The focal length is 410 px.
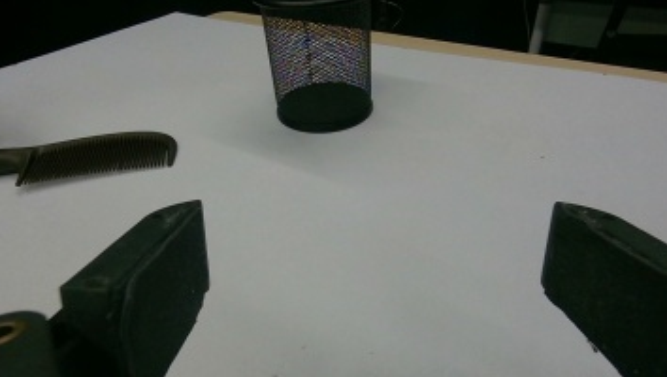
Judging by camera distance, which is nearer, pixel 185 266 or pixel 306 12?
pixel 185 266

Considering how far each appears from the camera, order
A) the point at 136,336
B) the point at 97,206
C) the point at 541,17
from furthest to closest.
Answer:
the point at 541,17 → the point at 97,206 → the point at 136,336

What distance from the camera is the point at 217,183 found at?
0.929 ft

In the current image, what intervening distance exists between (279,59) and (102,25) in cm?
111.9

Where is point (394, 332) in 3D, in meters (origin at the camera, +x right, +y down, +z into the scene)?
(0.028, 0.065, 0.184)

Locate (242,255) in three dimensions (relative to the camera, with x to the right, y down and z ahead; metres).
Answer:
(-0.051, 0.037, 0.228)

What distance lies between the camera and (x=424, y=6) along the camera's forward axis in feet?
6.20

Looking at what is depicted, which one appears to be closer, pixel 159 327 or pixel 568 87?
pixel 159 327

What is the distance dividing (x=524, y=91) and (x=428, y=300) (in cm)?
25.1

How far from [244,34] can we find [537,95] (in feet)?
1.20

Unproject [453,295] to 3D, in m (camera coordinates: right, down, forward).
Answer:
(0.059, 0.052, 0.199)

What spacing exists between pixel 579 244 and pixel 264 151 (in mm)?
255

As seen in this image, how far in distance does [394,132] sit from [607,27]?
0.77m

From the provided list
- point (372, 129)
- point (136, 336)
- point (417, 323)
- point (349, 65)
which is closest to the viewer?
point (136, 336)

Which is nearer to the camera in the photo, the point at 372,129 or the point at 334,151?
the point at 334,151

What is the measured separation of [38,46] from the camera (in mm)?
1043

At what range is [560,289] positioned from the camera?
0.09m

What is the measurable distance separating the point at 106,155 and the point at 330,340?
235mm

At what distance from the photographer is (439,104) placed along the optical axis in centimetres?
35.5

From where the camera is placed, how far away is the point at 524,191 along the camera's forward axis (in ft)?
0.84

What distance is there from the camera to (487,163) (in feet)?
0.93

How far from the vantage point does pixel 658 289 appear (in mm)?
65

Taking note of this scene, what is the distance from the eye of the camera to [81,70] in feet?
1.55
